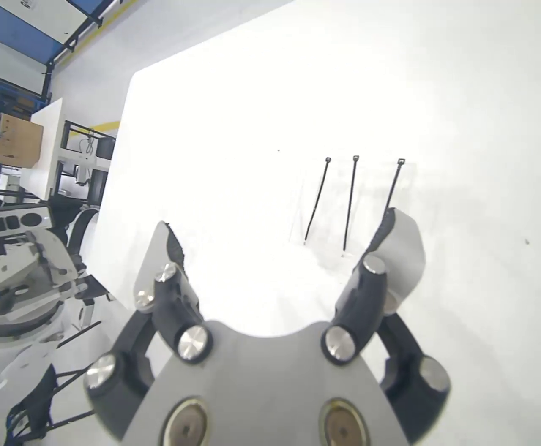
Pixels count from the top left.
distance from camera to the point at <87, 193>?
2076 mm

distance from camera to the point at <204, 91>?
356 mm

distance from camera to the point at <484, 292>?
154 mm

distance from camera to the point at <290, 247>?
241 mm

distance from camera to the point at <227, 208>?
300 mm

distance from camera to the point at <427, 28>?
189 mm

